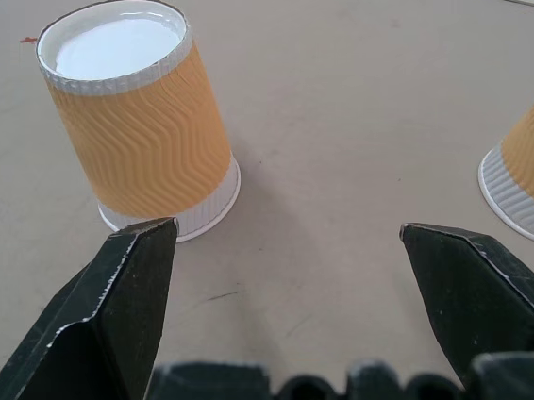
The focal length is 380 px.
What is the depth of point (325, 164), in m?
0.206
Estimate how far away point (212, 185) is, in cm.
17.4
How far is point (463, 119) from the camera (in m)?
0.222
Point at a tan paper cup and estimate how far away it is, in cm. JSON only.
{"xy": [121, 63], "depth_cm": 12.9}
